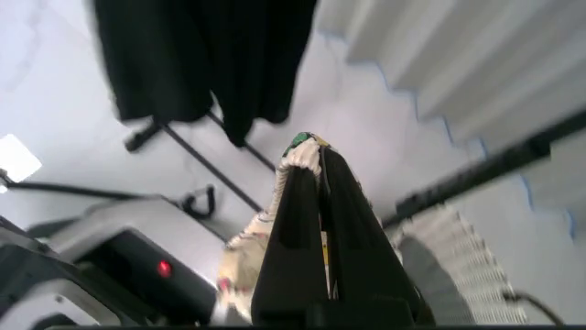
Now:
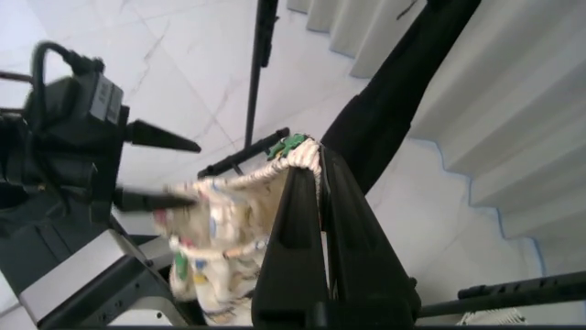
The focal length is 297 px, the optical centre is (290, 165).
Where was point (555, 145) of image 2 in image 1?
[485, 39]
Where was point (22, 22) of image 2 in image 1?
out of view
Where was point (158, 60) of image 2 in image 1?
[48, 22]
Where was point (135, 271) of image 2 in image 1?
[22, 261]
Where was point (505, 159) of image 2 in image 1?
[443, 65]
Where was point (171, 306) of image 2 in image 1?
[74, 287]
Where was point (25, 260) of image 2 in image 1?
out of view
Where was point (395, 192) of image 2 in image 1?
[341, 122]
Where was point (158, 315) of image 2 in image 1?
[58, 300]
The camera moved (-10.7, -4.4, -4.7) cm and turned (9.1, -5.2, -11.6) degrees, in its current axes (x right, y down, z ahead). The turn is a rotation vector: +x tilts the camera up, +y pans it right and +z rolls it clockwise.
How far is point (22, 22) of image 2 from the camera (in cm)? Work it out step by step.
In image 1: out of view, so can't triangulate
Depth by eye ≈ 119.1 cm
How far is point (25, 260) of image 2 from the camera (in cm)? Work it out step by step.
In image 1: out of view, so can't triangulate
Depth by eye ≈ 41.6 cm
